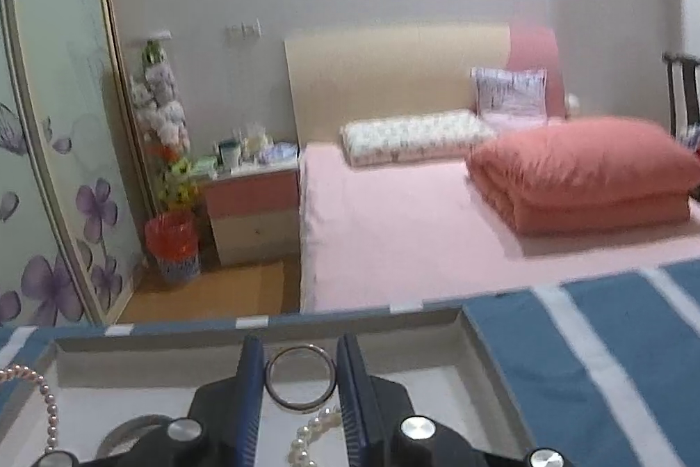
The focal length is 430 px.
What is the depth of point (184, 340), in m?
0.298
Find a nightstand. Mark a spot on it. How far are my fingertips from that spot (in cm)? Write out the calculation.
Where the fingertips would meet: pixel (304, 362), depth ≈ 12.9 cm
Nightstand: pixel (250, 203), depth ≈ 192.3 cm
Ahead = object depth − fingertip depth = 192.3 − 12.9 = 179.4 cm
Right of the fingertips ≈ -22.8 cm
Down from the fingertips ≈ -22.1 cm
Straight-line distance = √(ahead² + right² + down²) = √(179.4² + (-22.8)² + (-22.1)²) = 182.2 cm
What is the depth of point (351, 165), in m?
1.702
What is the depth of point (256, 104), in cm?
206.8
